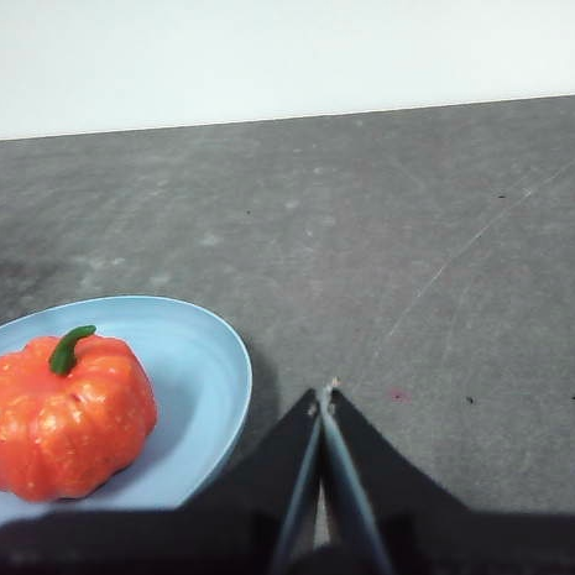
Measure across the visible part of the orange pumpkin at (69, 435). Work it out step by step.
Actual size ≈ 7.5 cm
Edge pixels: (25, 348), (96, 486)
Apparent size = √((96 - 25)² + (486 - 348)²) = 155 px
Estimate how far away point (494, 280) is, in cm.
37.8
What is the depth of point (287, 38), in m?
0.695
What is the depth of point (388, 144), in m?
0.622
